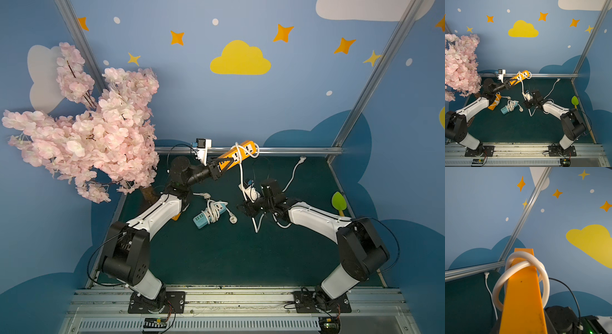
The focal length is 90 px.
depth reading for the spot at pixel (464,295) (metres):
0.414
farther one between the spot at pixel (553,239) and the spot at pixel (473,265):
spot at pixel (553,239)
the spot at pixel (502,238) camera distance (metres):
0.661
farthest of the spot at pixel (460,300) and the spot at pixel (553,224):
spot at pixel (553,224)
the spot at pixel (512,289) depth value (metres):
0.085
